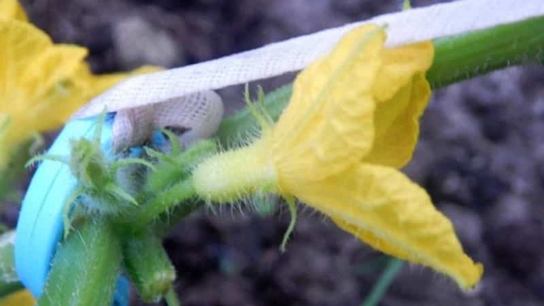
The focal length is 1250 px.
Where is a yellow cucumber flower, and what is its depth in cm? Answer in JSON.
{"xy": [350, 153], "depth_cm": 18.2}
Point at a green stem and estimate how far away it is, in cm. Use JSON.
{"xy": [162, 204], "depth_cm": 20.6}
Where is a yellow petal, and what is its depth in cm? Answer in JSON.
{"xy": [393, 218], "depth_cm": 18.4}
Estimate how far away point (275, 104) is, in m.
0.228
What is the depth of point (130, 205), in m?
0.213
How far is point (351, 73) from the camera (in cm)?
18.1
